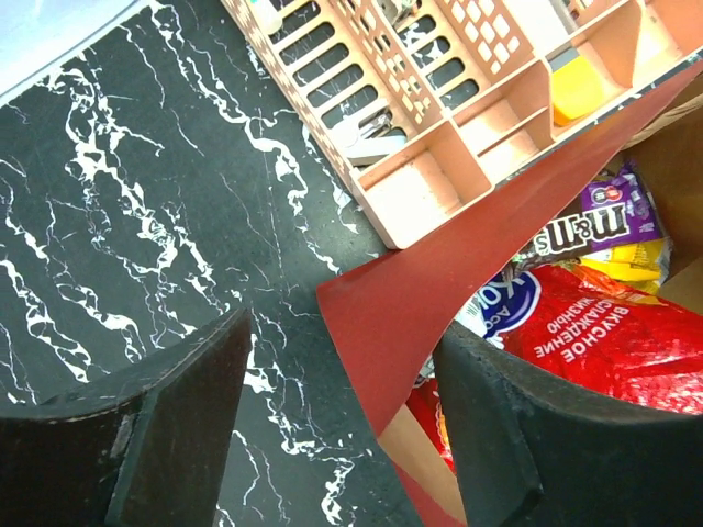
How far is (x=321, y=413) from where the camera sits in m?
0.409

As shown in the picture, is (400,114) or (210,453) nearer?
(210,453)

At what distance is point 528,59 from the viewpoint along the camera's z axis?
1.046 feet

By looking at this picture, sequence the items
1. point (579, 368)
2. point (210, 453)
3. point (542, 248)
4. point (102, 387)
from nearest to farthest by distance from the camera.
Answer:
1. point (102, 387)
2. point (210, 453)
3. point (579, 368)
4. point (542, 248)

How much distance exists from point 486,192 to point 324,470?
294 mm

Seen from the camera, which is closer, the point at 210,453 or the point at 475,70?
the point at 210,453

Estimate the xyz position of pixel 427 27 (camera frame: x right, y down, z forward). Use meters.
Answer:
(0.078, -0.221, 0.396)

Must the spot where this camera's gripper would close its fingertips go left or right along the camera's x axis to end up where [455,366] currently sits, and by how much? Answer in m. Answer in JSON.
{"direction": "right", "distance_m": 0.032}

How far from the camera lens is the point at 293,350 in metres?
0.407

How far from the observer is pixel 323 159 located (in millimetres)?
402

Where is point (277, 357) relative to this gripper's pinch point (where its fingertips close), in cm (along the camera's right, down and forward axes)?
(-6.1, 6.7, 25.9)

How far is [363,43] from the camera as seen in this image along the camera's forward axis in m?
0.380

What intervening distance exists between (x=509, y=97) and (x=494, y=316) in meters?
0.202

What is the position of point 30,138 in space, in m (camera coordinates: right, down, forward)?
(-0.299, -0.122, 0.406)

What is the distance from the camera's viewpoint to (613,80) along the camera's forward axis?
1.211ft

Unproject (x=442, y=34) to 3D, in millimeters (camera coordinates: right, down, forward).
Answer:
(91, -213, 392)

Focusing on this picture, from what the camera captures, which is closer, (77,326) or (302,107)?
(302,107)

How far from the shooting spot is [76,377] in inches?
16.21

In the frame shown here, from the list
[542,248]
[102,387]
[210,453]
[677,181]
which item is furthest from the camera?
[677,181]

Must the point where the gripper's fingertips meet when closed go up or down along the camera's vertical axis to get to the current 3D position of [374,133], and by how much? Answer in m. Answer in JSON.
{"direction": "up", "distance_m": 0.137}

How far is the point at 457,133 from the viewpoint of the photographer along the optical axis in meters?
0.311

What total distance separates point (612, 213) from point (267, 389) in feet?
1.062

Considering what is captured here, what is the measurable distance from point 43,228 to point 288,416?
0.295 m

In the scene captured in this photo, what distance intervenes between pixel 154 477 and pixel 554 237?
29.6 centimetres

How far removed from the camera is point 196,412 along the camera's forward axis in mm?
97

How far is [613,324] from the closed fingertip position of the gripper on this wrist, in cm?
19.8

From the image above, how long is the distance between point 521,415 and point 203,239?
14.70 inches
